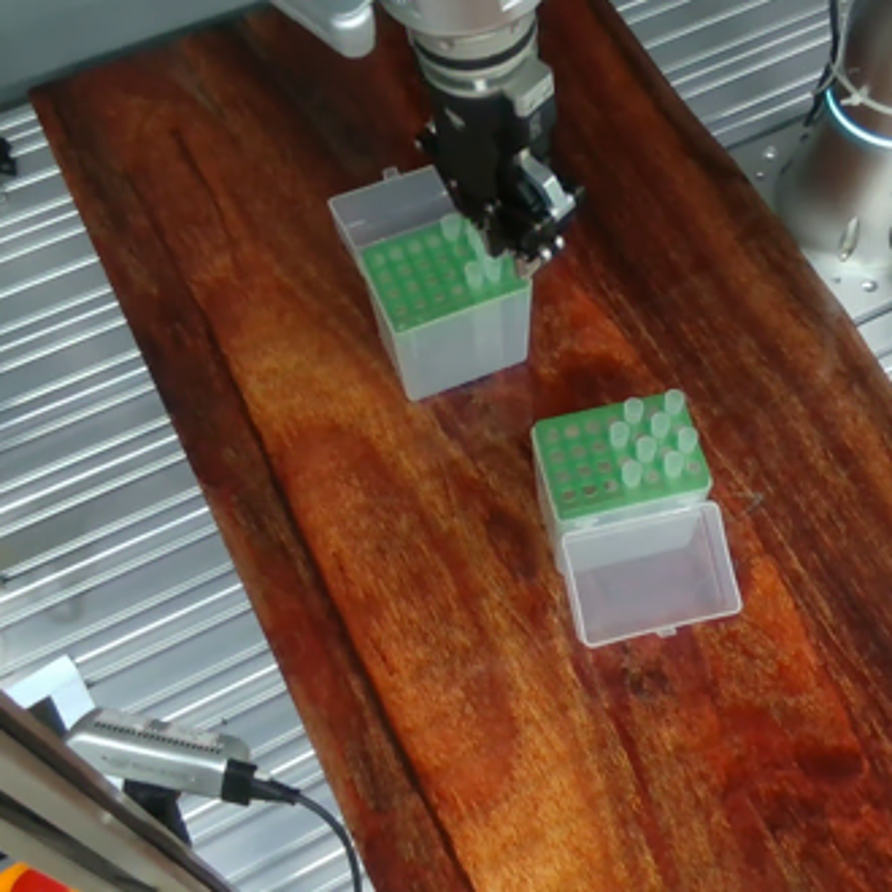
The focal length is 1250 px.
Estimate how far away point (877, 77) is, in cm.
102.5
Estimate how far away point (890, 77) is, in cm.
101.7
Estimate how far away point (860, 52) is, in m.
1.024
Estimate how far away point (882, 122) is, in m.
1.061
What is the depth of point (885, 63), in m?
1.010
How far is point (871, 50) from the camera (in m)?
1.011
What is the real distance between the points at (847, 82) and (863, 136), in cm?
5.1
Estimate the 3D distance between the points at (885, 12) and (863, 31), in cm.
3.3
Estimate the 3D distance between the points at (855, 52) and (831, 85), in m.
0.062
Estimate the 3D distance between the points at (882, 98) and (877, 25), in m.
0.066
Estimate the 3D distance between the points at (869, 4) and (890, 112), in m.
0.094
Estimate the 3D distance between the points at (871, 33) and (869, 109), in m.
0.072
